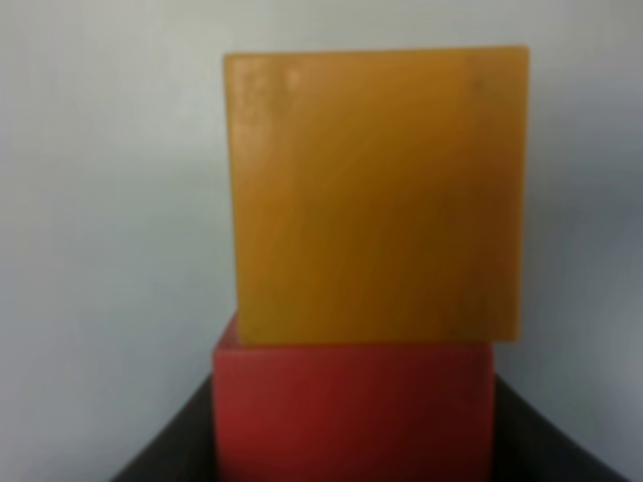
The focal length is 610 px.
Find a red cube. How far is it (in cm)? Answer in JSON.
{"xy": [340, 412], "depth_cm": 9.3}
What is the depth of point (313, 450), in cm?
9.4
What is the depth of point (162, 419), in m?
0.129
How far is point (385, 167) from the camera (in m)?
0.084
